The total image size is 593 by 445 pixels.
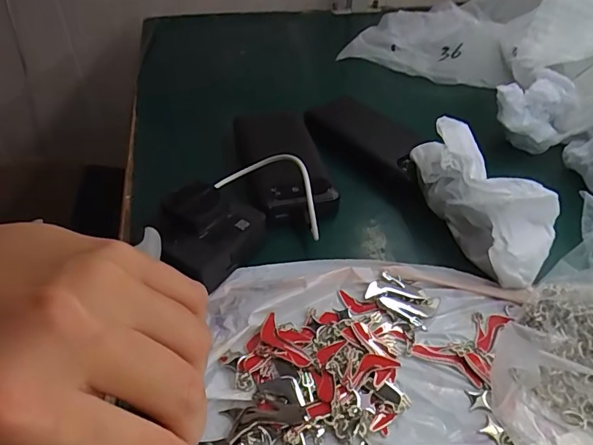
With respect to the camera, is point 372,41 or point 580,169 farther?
point 372,41

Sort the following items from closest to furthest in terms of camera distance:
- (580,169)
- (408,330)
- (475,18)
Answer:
(408,330), (580,169), (475,18)

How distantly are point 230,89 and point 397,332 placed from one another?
2.139 ft

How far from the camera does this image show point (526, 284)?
0.342 meters

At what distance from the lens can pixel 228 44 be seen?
30.63 inches

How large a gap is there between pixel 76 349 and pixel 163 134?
0.848 m

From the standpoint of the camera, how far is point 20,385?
0.369 ft

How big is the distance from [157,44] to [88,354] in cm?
68.1

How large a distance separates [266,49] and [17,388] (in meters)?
0.784

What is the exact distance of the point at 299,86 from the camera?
2.952 ft

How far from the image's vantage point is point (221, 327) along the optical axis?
31.1cm

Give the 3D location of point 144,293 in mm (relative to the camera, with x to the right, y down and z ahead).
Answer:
(-52, 24, 156)

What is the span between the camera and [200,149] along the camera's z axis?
991 millimetres

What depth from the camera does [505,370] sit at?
0.872 feet

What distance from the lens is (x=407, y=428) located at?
0.274m

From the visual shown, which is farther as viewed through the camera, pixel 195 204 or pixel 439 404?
pixel 195 204

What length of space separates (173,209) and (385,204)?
0.258 metres

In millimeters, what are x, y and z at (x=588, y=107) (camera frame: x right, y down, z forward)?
(295, -116, 459)

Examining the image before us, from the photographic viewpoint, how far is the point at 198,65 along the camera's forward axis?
0.776 metres

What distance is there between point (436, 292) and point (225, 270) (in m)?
0.162

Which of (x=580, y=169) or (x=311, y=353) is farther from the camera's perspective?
(x=580, y=169)

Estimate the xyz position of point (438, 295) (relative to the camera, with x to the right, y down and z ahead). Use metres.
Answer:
(0.108, 0.056, 0.346)

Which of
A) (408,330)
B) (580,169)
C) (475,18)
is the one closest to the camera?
(408,330)
